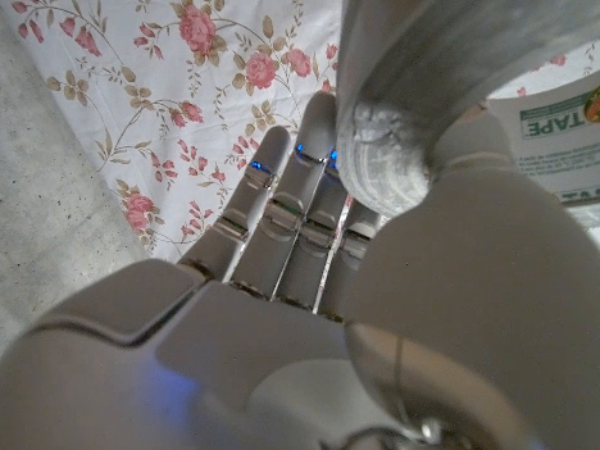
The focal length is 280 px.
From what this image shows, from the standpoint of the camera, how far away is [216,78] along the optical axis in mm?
485

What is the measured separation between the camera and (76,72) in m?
0.49

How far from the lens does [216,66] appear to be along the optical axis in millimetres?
475

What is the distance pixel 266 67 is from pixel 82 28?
288mm

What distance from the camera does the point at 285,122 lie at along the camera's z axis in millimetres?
515

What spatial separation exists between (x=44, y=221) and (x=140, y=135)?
0.839 ft

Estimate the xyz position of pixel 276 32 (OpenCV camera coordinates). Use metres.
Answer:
(-0.036, -0.271, 0.447)

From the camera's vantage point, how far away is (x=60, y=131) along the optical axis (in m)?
0.63

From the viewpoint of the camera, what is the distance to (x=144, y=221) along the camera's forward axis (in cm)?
64.1

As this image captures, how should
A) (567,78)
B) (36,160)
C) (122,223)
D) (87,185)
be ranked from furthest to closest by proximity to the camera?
(122,223), (87,185), (36,160), (567,78)

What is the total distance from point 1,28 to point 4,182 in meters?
0.23

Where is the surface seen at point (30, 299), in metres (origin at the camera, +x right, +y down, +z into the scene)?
(-0.499, 0.128, 0.529)

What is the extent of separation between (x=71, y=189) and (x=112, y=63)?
307mm

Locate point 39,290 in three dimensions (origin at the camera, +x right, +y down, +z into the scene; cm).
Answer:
(-49.8, 11.6, 54.7)

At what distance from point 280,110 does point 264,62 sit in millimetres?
72

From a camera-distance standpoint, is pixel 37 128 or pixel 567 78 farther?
pixel 37 128

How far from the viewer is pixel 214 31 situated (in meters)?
0.45

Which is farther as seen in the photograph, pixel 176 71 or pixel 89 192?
pixel 89 192

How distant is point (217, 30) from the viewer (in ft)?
1.48

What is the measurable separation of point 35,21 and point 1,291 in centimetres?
40.6

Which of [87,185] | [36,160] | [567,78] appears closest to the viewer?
[567,78]

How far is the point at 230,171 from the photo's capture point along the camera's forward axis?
0.57m
